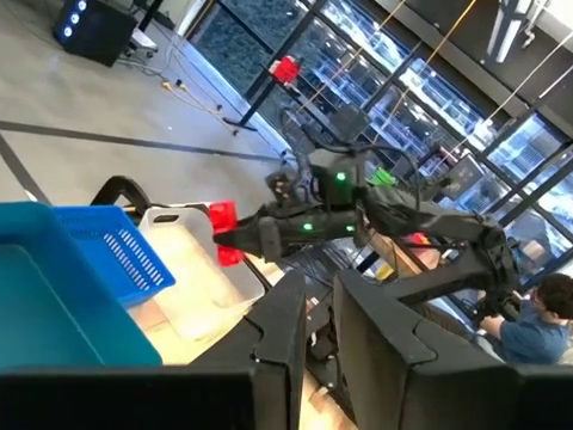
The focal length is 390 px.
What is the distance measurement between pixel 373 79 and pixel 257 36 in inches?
62.90

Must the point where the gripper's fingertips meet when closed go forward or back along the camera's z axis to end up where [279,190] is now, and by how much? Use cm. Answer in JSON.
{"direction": "forward", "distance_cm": 44.0}

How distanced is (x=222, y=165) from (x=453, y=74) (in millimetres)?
2551

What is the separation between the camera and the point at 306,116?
465.5 centimetres

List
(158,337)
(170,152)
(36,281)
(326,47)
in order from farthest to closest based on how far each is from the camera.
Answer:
1. (326,47)
2. (170,152)
3. (158,337)
4. (36,281)

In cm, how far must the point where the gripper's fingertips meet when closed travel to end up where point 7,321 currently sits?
42.9

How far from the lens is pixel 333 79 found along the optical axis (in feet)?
14.736

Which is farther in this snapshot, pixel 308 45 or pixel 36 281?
pixel 308 45

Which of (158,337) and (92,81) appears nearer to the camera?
(158,337)

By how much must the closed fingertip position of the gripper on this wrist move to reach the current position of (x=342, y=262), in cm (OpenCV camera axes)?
(43.0, 35.4, 294.9)

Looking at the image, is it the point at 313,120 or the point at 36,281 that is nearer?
the point at 36,281

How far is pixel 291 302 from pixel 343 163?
43.9 centimetres

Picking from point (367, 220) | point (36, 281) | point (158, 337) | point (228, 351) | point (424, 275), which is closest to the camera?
point (228, 351)

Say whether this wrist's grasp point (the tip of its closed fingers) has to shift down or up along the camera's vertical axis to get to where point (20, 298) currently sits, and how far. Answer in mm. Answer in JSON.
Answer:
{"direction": "down", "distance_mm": 73}

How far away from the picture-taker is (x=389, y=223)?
1.779 ft

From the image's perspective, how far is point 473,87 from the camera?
393.2 centimetres

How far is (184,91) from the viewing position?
452.0cm

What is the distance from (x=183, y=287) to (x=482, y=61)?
13.895 ft

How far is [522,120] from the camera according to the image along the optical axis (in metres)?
3.804

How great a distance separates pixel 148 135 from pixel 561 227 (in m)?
3.970

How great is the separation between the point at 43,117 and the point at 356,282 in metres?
2.713

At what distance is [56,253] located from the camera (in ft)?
1.512

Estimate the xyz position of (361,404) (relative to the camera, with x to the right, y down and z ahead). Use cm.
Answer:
(1.6, 4.0, 8.0)

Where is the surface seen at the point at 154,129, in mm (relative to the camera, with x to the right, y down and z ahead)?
(-1100, -712, 3237)

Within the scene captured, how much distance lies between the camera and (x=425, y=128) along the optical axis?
4115 millimetres

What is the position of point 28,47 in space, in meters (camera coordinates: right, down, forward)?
(-1.878, -1.219, 2.804)

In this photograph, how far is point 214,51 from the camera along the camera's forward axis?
5.116m
